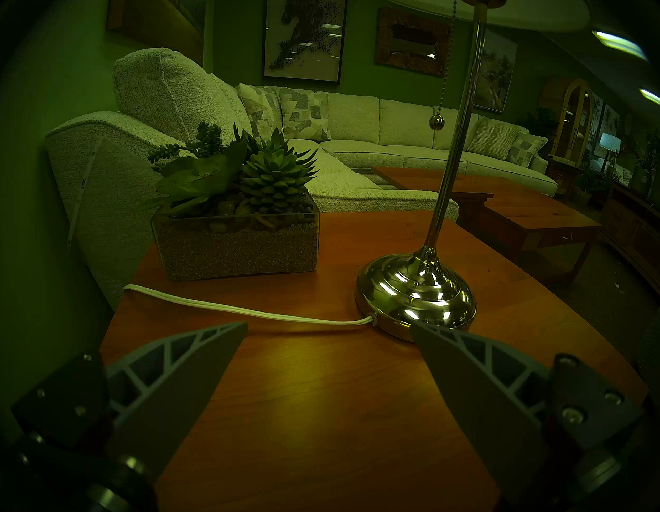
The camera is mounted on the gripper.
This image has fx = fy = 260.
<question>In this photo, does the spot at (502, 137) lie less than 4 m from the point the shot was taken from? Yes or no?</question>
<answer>yes</answer>
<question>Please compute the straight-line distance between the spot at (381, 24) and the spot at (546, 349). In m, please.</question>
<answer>3.19 m</answer>
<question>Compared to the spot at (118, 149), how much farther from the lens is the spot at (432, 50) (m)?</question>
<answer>2.07 m</answer>
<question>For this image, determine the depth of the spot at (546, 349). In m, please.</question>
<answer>0.26 m</answer>
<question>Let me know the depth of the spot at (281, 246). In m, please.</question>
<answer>0.32 m</answer>
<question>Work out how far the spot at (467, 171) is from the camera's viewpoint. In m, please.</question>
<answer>2.19 m</answer>
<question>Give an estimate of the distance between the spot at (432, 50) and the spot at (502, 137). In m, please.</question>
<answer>1.23 m</answer>
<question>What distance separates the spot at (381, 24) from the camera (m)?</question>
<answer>2.25 m</answer>
